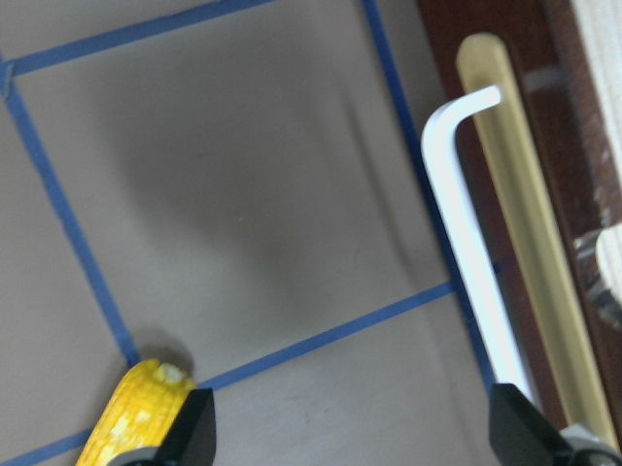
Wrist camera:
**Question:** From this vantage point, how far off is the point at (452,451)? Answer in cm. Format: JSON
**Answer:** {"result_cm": 36.6}

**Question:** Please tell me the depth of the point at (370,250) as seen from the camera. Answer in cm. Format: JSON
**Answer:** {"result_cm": 33.4}

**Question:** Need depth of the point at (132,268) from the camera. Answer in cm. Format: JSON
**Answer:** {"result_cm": 30.1}

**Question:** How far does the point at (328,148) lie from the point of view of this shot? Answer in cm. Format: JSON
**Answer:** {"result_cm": 31.9}

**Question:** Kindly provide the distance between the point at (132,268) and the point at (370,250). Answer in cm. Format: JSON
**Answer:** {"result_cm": 16.7}

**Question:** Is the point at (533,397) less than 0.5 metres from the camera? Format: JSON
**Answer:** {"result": true}

